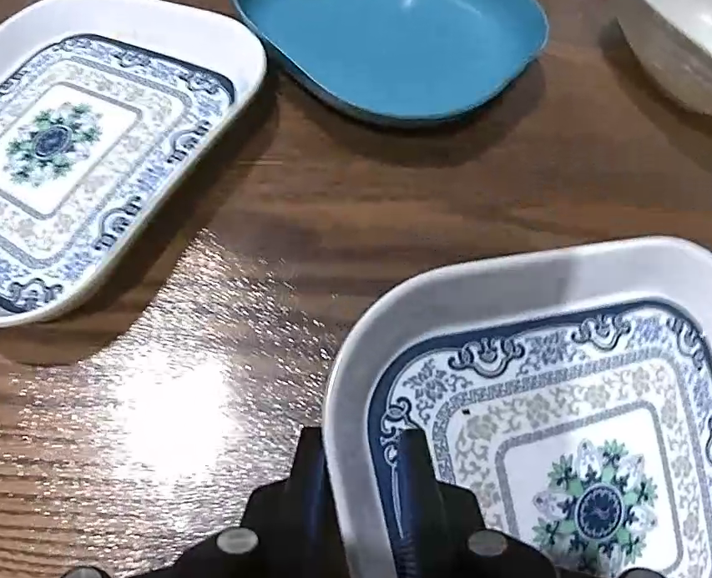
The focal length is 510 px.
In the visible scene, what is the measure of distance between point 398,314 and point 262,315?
43 millimetres

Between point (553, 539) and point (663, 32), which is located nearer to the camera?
point (553, 539)

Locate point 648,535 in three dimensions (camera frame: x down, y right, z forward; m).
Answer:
(0.073, 0.088, 0.123)

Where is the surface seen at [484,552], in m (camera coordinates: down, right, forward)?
(0.042, 0.021, 0.073)

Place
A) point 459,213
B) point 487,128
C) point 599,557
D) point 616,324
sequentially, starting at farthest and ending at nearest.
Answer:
point 487,128
point 459,213
point 616,324
point 599,557

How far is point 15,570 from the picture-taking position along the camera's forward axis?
0.107 m

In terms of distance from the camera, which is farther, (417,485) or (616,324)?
(616,324)

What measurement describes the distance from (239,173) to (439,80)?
0.313 ft

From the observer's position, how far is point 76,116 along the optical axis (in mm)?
175

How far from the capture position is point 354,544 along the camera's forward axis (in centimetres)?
10.7

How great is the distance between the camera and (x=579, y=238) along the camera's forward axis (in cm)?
17.9

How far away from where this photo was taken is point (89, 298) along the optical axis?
5.78 inches

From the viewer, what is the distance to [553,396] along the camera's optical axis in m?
0.137

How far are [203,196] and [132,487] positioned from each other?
0.319 ft

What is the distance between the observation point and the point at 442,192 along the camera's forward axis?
0.181 m

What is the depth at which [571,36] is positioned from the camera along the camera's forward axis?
0.246 m

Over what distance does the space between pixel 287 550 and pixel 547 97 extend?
0.711 ft

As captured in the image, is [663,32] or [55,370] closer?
[55,370]

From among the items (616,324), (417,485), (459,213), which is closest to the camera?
(417,485)

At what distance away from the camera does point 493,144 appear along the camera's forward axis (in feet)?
0.640

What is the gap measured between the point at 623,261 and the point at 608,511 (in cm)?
7.6

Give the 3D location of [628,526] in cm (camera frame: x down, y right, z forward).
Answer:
(7.0, 8.1, 12.4)

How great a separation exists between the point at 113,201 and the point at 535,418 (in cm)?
15.1
